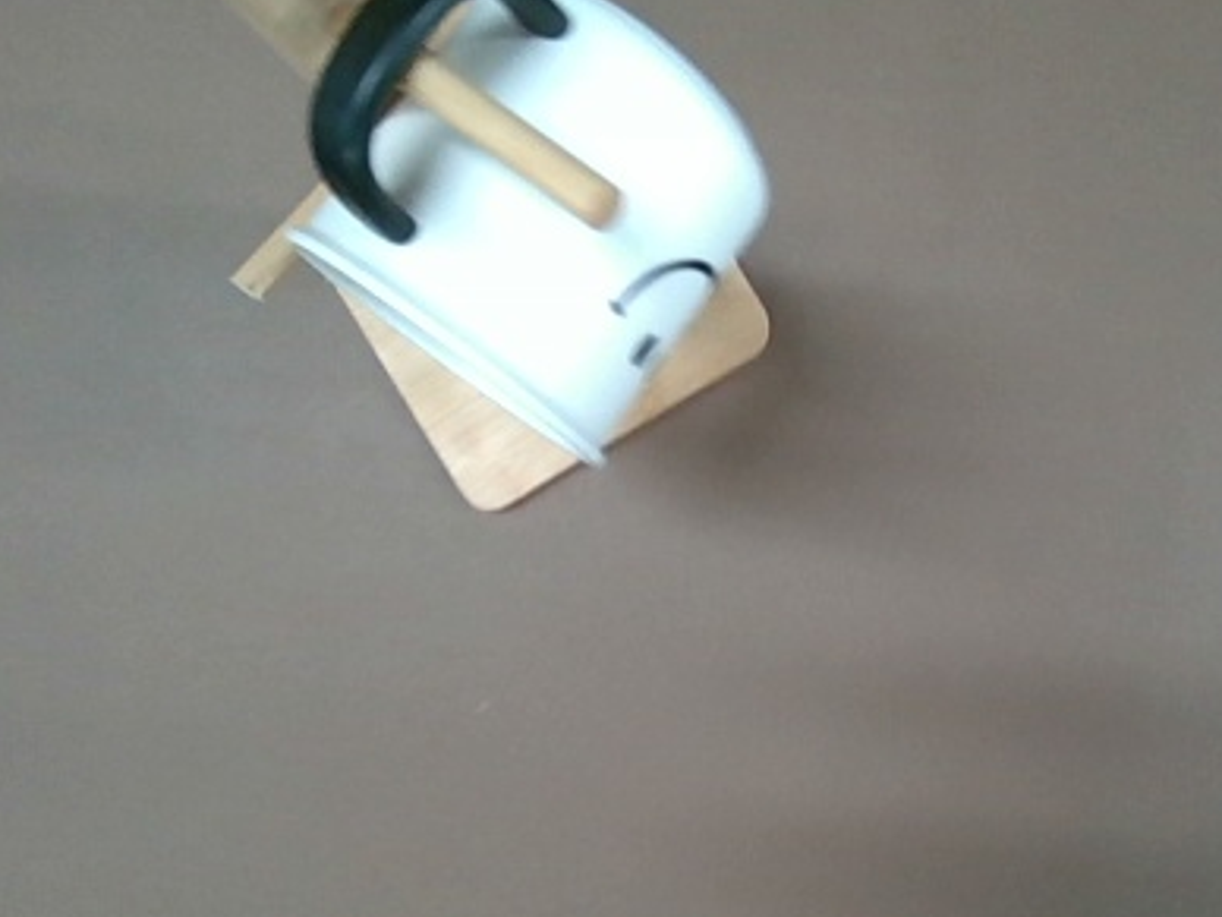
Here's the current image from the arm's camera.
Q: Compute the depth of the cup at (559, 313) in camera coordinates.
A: 11.1 inches
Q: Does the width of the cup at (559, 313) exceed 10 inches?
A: nope
